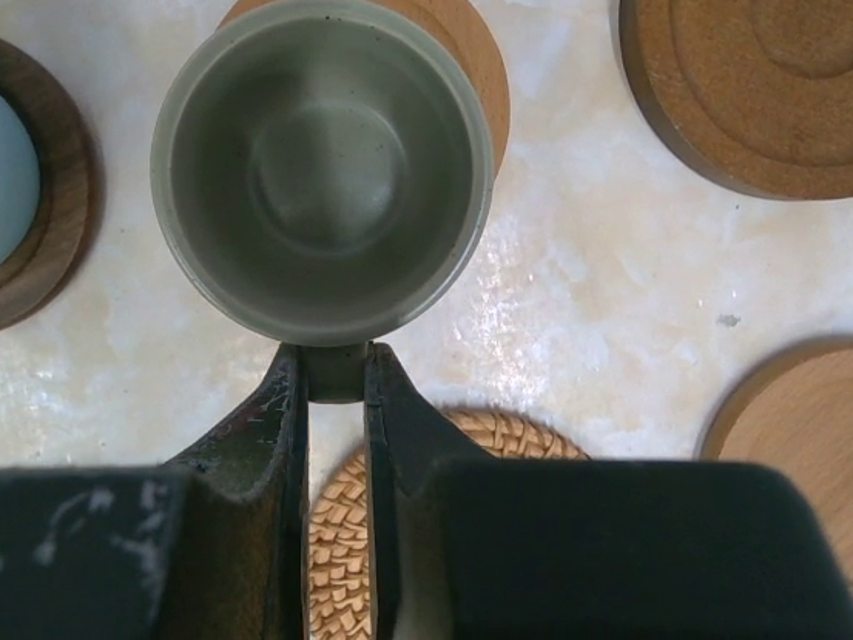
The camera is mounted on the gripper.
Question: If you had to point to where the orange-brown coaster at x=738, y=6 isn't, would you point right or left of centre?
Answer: left

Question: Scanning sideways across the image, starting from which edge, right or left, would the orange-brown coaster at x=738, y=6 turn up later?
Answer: left

